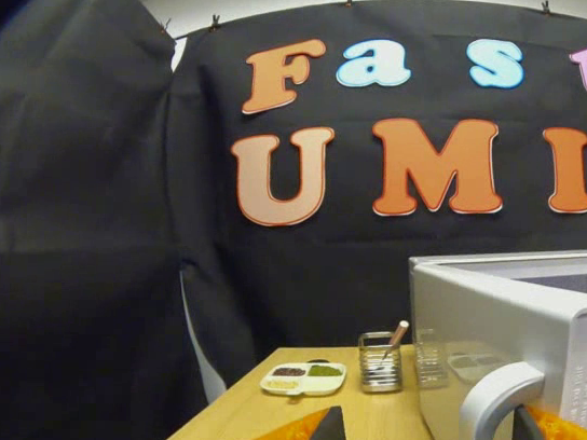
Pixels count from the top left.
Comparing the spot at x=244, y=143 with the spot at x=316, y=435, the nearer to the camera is the spot at x=316, y=435.
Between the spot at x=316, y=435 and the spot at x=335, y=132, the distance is 97.9 cm.
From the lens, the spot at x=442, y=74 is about 94.7 cm away.
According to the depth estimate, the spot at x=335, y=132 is 100.3 cm from the camera.
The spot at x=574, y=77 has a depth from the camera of 80.6 cm.
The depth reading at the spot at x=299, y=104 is 105.6 cm.
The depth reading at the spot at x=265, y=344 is 104.6 cm.
